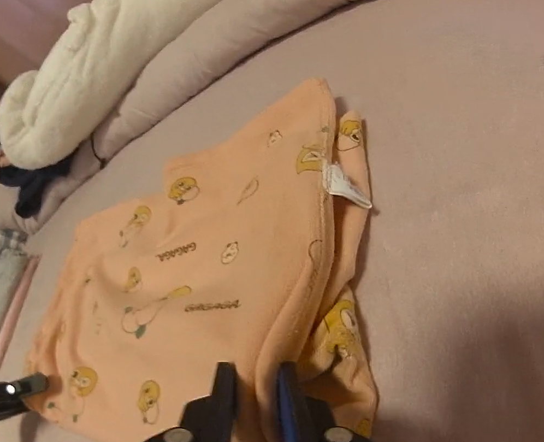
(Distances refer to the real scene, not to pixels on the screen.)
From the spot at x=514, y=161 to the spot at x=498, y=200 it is 20 mm.
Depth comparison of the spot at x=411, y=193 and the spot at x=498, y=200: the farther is the spot at x=411, y=193.
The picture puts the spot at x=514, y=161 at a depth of 103 mm.
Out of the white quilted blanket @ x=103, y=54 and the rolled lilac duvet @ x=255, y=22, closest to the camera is the rolled lilac duvet.
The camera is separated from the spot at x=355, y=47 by 220 mm.
